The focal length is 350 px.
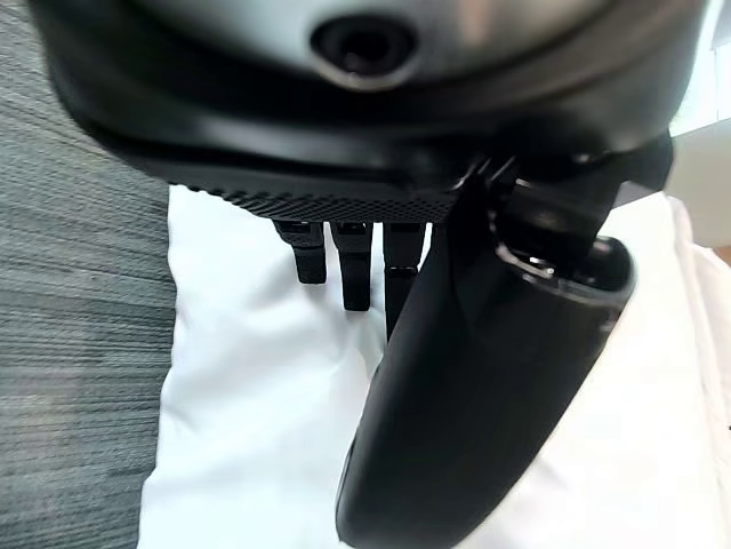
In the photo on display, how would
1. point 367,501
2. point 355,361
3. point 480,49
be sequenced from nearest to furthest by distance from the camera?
point 480,49 < point 367,501 < point 355,361

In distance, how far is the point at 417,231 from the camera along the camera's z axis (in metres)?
0.116

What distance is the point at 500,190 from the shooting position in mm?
53

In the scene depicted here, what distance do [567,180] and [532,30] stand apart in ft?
0.069

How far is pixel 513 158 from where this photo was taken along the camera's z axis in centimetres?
5.2

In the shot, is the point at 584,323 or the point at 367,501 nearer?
the point at 584,323

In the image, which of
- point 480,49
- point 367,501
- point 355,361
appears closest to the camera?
point 480,49

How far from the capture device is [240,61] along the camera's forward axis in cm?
4.8

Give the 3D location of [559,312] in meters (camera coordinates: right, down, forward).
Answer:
(0.028, 0.004, 0.055)

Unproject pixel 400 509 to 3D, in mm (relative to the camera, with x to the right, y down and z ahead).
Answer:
(4, 52, 81)

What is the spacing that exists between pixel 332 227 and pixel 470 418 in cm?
8.7

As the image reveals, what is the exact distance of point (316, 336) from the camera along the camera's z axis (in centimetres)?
19.2

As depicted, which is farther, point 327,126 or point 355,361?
point 355,361

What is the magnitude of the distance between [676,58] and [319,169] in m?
0.053

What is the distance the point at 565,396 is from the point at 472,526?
0.043 meters

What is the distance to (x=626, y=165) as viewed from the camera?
5.3 cm

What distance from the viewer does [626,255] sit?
0.059 meters

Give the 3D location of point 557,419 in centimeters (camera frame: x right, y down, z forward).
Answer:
(3.3, 2.4, 6.5)

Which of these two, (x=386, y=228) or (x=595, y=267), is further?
(x=386, y=228)

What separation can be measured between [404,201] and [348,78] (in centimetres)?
2.1

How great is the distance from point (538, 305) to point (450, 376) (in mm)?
20

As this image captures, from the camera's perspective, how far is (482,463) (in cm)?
7.0

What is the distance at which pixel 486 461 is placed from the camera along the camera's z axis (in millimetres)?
69
